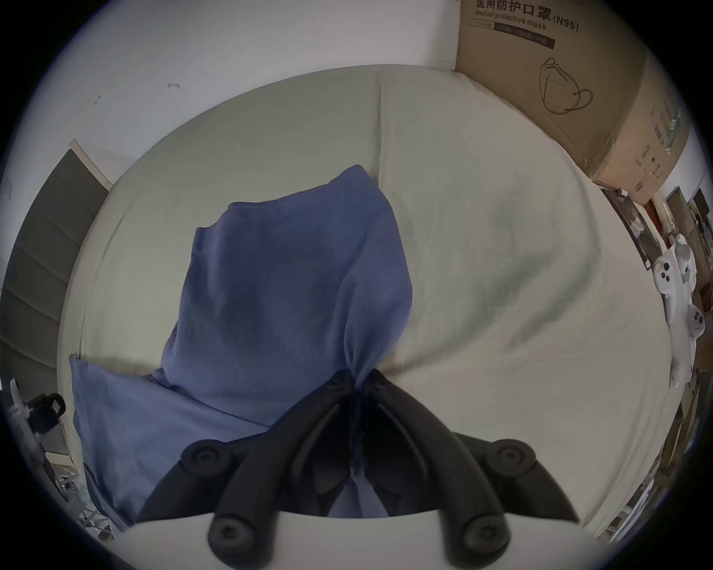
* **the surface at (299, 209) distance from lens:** 16 cm
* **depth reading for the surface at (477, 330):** 11 cm
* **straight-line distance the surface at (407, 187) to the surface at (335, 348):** 13 cm
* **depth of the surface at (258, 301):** 13 cm
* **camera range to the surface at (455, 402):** 10 cm
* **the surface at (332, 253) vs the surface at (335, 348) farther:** the surface at (332, 253)
